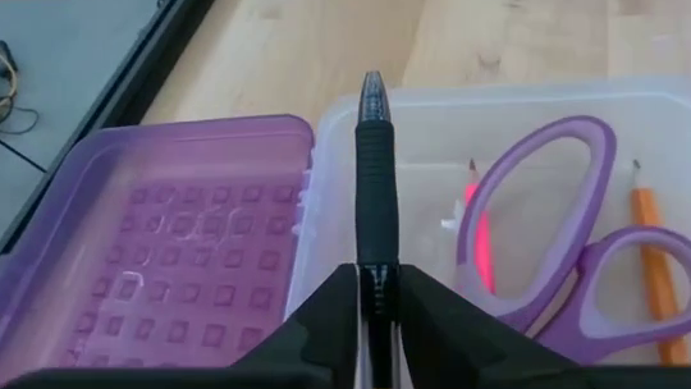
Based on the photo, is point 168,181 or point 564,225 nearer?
point 564,225

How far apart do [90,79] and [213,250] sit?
7.187 feet

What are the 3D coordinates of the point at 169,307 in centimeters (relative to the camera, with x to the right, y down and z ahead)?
(-7.5, 4.8, 17.4)

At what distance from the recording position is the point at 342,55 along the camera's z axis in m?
0.239

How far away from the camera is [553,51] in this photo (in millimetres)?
201

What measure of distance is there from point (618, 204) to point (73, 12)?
2.928m

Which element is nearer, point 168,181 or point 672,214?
point 672,214

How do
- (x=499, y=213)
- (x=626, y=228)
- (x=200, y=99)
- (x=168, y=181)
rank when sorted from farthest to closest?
(x=200, y=99)
(x=168, y=181)
(x=499, y=213)
(x=626, y=228)

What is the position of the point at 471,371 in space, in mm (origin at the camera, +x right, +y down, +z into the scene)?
(19, 26, 60)

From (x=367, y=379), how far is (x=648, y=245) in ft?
0.363

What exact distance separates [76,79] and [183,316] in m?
2.278

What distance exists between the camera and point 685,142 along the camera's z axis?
136 millimetres

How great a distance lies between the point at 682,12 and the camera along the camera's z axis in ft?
0.638

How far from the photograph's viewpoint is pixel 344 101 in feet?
0.550

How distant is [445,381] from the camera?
0.230ft

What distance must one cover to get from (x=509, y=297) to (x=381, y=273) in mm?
70

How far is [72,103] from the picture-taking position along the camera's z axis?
1.901 metres

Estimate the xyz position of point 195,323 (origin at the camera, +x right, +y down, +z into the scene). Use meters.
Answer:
(-0.062, 0.053, 0.167)

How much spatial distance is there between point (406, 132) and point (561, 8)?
0.120 metres

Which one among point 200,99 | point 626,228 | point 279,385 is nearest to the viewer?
point 279,385

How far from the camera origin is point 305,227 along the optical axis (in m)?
0.140

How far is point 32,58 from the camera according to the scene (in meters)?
2.214

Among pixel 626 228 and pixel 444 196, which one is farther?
pixel 444 196
